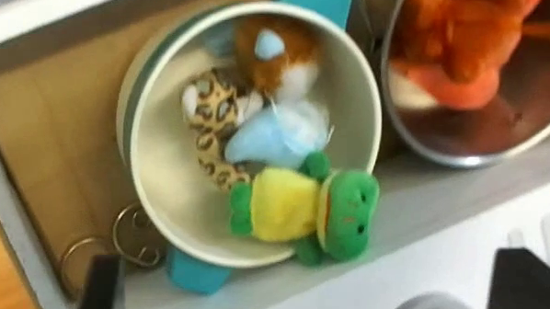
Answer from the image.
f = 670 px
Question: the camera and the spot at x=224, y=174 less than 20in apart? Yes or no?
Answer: yes

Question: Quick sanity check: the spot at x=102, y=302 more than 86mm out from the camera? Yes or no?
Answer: yes

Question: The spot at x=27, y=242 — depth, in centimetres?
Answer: I'd say 31.3cm.

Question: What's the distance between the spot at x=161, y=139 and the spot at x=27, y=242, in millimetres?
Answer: Approximately 83mm.

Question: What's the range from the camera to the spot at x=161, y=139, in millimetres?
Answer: The spot at x=161, y=139 sits about 337mm away.

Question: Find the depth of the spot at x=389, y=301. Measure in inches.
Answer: 12.7in, roughly.

